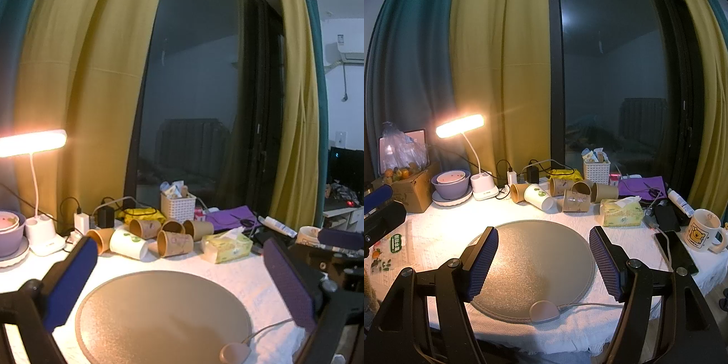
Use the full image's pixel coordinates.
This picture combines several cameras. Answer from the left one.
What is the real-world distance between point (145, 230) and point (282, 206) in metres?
0.92

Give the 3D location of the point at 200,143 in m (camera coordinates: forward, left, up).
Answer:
(1.057, -0.094, 0.188)

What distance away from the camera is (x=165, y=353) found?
255mm

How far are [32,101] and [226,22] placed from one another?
1.13m

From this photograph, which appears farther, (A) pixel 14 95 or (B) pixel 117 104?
(B) pixel 117 104

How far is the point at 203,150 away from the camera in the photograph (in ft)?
3.56

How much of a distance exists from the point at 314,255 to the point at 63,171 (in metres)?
0.61

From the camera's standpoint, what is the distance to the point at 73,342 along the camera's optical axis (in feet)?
0.79

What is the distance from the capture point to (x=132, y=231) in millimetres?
653

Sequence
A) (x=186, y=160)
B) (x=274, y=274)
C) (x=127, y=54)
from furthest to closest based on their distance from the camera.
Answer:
1. (x=186, y=160)
2. (x=127, y=54)
3. (x=274, y=274)

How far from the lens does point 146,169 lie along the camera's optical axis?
848mm

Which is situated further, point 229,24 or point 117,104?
point 229,24

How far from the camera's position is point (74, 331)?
0.26 metres

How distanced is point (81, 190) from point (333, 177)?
192.1cm

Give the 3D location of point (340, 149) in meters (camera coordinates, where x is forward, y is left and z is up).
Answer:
(1.576, -1.429, 0.286)

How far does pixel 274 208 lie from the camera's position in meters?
1.23

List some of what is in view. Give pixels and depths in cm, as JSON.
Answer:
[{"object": "round grey mat", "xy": [163, 332], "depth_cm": 30.2}]

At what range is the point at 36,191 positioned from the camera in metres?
0.47
